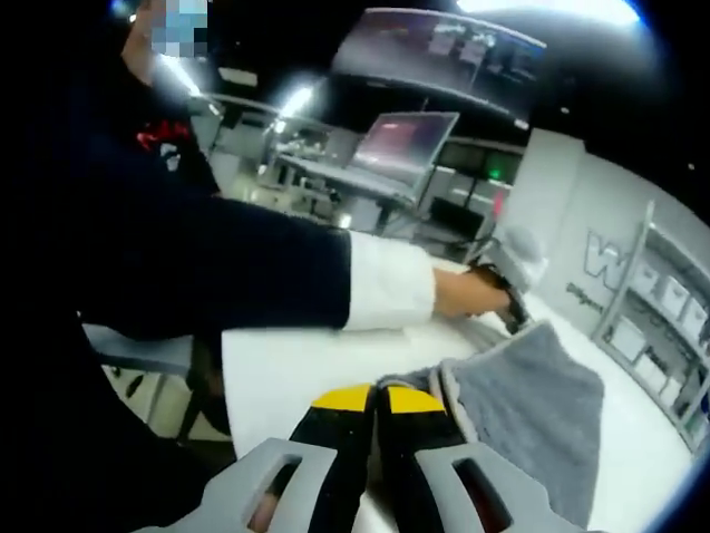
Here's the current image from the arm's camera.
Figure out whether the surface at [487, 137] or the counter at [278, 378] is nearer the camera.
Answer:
The counter at [278, 378]
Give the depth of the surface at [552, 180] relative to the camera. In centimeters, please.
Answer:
Around 183.6 centimeters
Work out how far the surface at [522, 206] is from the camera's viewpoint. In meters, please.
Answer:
Around 2.158 meters
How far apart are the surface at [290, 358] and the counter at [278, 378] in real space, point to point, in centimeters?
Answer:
Around 2.2 centimeters
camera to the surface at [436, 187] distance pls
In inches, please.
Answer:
Around 162.7 inches
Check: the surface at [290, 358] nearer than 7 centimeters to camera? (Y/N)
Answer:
N
